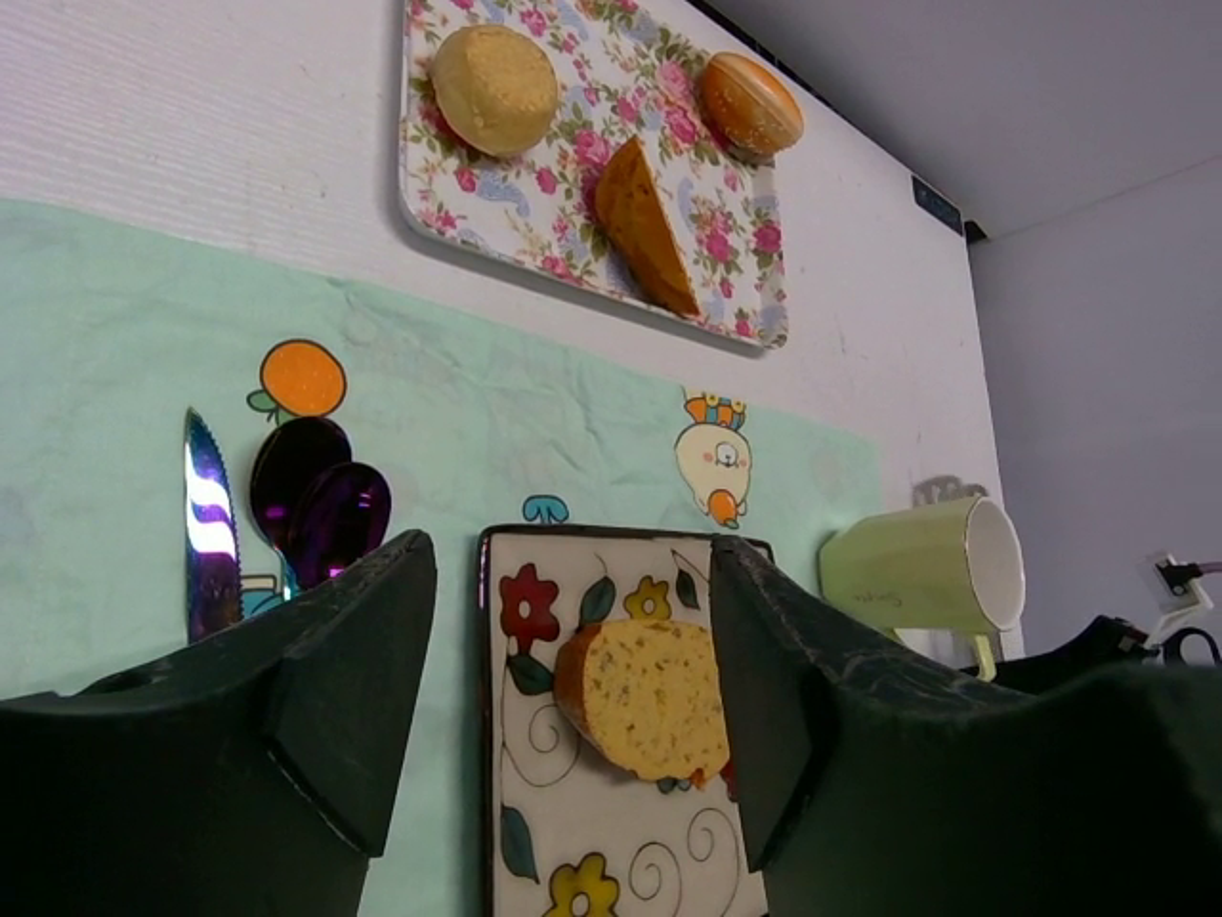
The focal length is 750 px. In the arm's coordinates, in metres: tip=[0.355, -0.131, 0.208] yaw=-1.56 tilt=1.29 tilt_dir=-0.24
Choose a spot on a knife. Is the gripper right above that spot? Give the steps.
Knife: pixel (214, 572)
Where the gripper would land: (256, 621)
Gap right in the picture ≈ -0.018 m
Gap up in the picture ≈ 0.016 m
Picture right, in the arm's axes = (cos(yaw), sin(yaw)) = (cos(-1.56), sin(-1.56)) = (0.011, -1.000)
Picture up, in the arm's axes = (-sin(yaw), cos(yaw)) = (1.000, 0.011)
Move = gap right × picture right + gap up × picture up = -0.018 × (0.011, -1.000) + 0.016 × (1.000, 0.011) = (0.016, 0.018) m
New position = tip + move = (0.355, -0.131) + (0.016, 0.018) = (0.371, -0.113) m
Distance to move = √(0.016² + 0.018²) = 0.024 m
Lined up (within 0.02 m)? 0.024 ≥ 0.02, so no
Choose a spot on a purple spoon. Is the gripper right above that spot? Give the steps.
Purple spoon: pixel (340, 520)
Where the gripper would land: (256, 621)
Gap right in the picture ≈ 0.018 m
Gap up in the picture ≈ 0.038 m
Picture right, in the arm's axes = (cos(yaw), sin(yaw)) = (cos(-1.56), sin(-1.56)) = (0.011, -1.000)
Picture up, in the arm's axes = (-sin(yaw), cos(yaw)) = (1.000, 0.011)
Move = gap right × picture right + gap up × picture up = 0.018 × (0.011, -1.000) + 0.038 × (1.000, 0.011) = (0.038, -0.018) m
New position = tip + move = (0.355, -0.131) + (0.038, -0.018) = (0.393, -0.149) m
Distance to move = √(0.038² + (-0.018)²) = 0.042 m
Lined up (within 0.02 m)? 0.042 ≥ 0.02, so no
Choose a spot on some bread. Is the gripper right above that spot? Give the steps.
Bread: pixel (638, 692)
Where the gripper would land: (256, 621)
Gap right in the picture ≈ 0.171 m
Gap up in the picture ≈ -0.024 m
Picture right, in the arm's axes = (cos(yaw), sin(yaw)) = (cos(-1.56), sin(-1.56)) = (0.011, -1.000)
Picture up, in the arm's axes = (-sin(yaw), cos(yaw)) = (1.000, 0.011)
Move = gap right × picture right + gap up × picture up = 0.171 × (0.011, -1.000) + (-0.024) × (1.000, 0.011) = (-0.022, -0.171) m
New position = tip + move = (0.355, -0.131) + (-0.022, -0.171) = (0.333, -0.302) m
Distance to move = √((-0.022)² + (-0.171)²) = 0.172 m
Lined up (within 0.02 m)? 0.172 ≥ 0.02, so no
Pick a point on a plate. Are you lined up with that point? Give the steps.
Plate: pixel (520, 211)
Where the gripper would land: (256, 621)
Gap right in the picture ≈ 0.101 m
Gap up in the picture ≈ 0.225 m
Picture right, in the arm's axes = (cos(yaw), sin(yaw)) = (cos(-1.56), sin(-1.56)) = (0.011, -1.000)
Picture up, in the arm's axes = (-sin(yaw), cos(yaw)) = (1.000, 0.011)
Move = gap right × picture right + gap up × picture up = 0.101 × (0.011, -1.000) + 0.225 × (1.000, 0.011) = (0.226, -0.099) m
New position = tip + move = (0.355, -0.131) + (0.226, -0.099) = (0.581, -0.230) m
Distance to move = √(0.226² + (-0.099)²) = 0.247 m
Lined up (within 0.02 m)? 0.247 ≥ 0.02, so no
